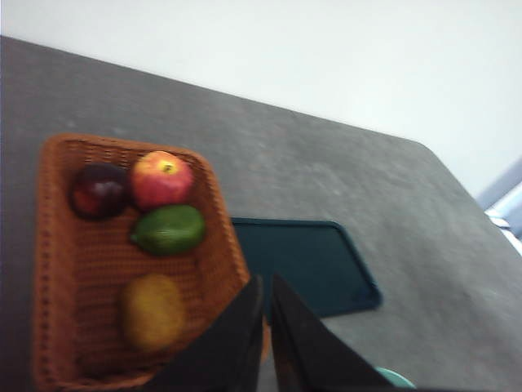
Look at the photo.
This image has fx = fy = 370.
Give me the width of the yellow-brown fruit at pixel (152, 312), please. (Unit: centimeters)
Somewhere near 6 cm.
